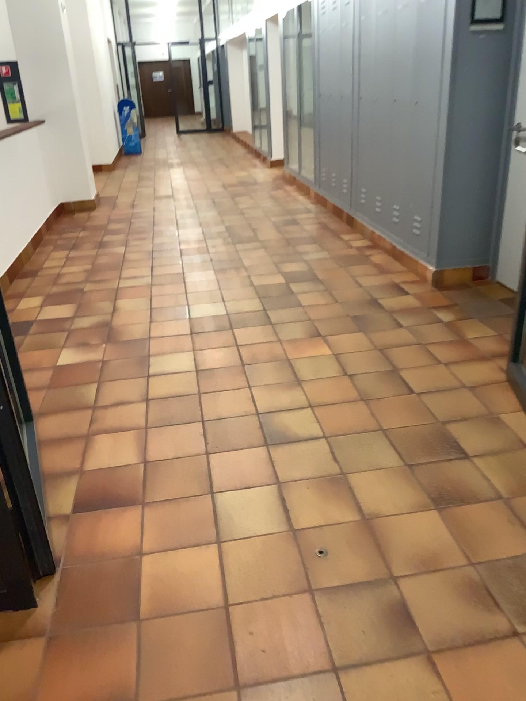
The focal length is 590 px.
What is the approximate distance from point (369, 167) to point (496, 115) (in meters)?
1.33

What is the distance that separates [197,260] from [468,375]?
2629mm

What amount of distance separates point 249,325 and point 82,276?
5.69 feet

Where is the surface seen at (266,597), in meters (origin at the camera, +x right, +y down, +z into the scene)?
(0.01, 0.73, 1.68)

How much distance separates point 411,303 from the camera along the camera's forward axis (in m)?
3.73

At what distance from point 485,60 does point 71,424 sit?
3152 mm

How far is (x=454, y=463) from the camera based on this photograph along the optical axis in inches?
86.9

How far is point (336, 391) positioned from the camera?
9.02 feet

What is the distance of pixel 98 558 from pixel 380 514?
0.93m

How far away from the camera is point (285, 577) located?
1.74 meters

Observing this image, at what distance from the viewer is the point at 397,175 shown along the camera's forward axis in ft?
14.5

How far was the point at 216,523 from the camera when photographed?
1.97 meters

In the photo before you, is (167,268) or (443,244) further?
(167,268)

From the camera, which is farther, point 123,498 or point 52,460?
point 52,460

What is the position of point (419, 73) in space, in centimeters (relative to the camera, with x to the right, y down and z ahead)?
(105, -180, 391)

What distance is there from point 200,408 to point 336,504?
34.4 inches

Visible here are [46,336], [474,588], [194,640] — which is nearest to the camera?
[194,640]

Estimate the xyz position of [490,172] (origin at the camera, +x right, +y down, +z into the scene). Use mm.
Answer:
(1488, -1109, 3809)

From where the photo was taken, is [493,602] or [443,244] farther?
[443,244]

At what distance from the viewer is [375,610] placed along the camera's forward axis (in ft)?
5.32

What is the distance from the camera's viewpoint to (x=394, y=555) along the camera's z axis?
1.80 metres

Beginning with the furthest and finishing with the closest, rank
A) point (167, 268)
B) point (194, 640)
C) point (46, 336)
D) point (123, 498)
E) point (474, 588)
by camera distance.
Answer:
point (167, 268) > point (46, 336) > point (123, 498) > point (474, 588) > point (194, 640)

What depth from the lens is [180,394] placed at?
2783 millimetres
